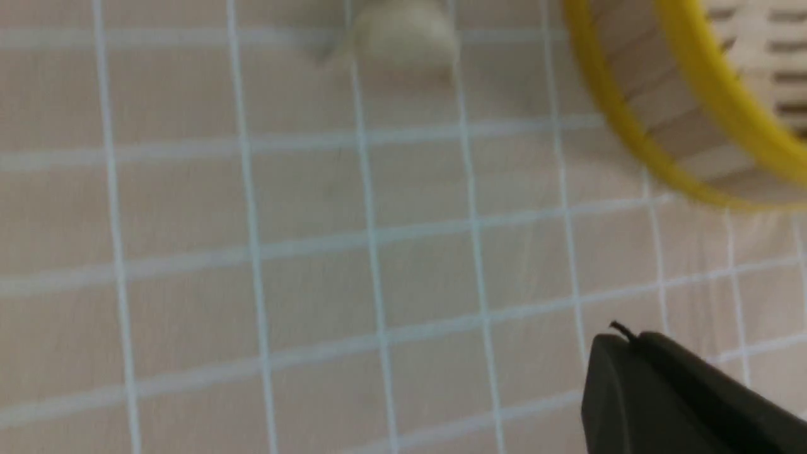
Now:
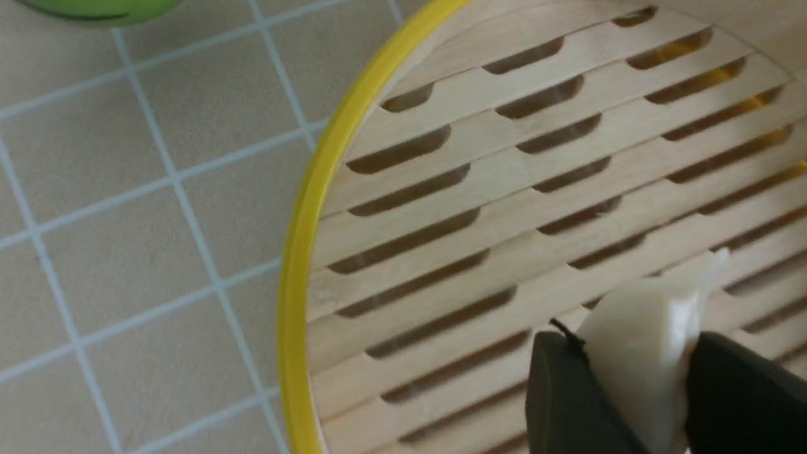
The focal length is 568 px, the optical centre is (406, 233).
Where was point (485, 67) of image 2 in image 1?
out of view
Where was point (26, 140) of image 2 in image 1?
out of view
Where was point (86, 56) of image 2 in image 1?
out of view
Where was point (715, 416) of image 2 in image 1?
on the gripper
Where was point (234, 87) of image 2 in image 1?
out of view
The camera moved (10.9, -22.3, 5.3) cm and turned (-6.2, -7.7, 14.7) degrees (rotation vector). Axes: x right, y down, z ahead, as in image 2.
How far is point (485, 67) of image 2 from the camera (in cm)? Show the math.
Match in image 1: out of view, so can't triangulate
Depth ≈ 21.1 cm
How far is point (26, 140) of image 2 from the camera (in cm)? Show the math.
Match in image 1: out of view, so can't triangulate
Depth ≈ 20.2 cm
